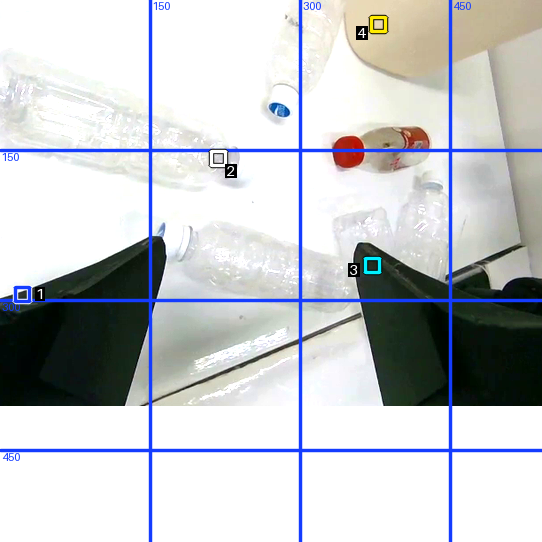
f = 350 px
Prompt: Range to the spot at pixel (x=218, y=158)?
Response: Maybe 36.1 centimeters.

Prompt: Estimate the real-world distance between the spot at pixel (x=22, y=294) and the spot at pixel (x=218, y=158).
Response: I get 28.6 centimeters.

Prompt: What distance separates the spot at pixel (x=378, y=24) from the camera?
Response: Estimated at 45.5 centimeters.

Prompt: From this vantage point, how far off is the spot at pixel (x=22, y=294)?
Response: Depth: 8.4 centimeters.

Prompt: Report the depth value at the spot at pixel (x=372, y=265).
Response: 12.0 centimeters or so.

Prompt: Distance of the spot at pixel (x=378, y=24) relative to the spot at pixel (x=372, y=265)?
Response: Roughly 43.5 centimeters.

